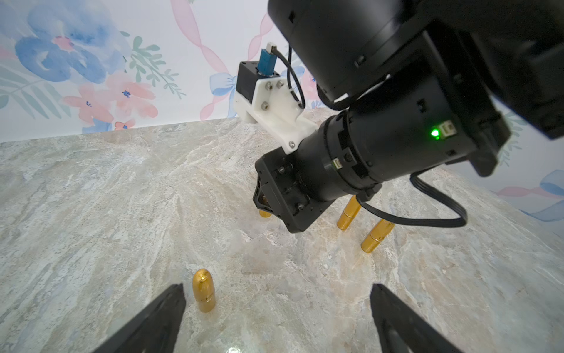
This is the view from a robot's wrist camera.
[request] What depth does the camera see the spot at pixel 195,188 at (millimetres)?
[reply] Depth: 338 mm.
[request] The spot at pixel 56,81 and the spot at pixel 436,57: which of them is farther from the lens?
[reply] The spot at pixel 56,81, I'd say.
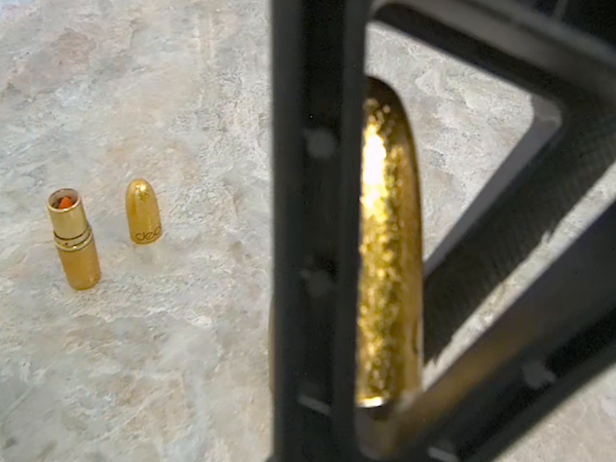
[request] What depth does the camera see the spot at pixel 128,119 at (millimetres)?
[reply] Depth: 464 mm.
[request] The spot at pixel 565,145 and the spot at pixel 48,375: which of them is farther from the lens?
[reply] The spot at pixel 48,375, I'd say.
